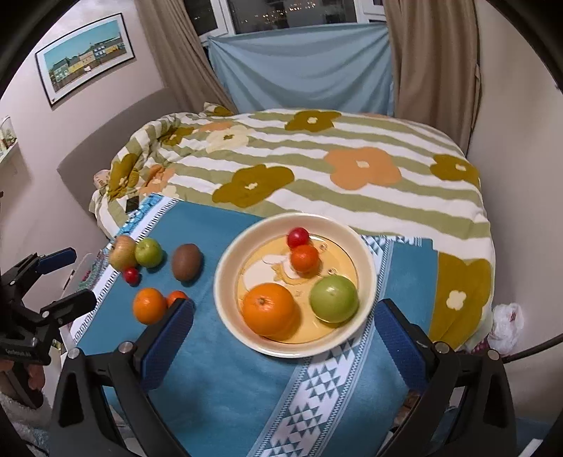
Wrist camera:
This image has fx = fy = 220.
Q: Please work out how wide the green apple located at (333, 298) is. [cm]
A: About 5 cm across.
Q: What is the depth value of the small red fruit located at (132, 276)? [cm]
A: Maybe 32 cm.
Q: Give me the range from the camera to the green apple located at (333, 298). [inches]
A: It's about 8 in away.
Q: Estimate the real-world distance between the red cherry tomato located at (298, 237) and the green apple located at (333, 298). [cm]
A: About 11 cm, straight-line.
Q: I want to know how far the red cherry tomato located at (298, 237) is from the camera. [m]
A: The camera is 0.29 m from the red cherry tomato located at (298, 237).
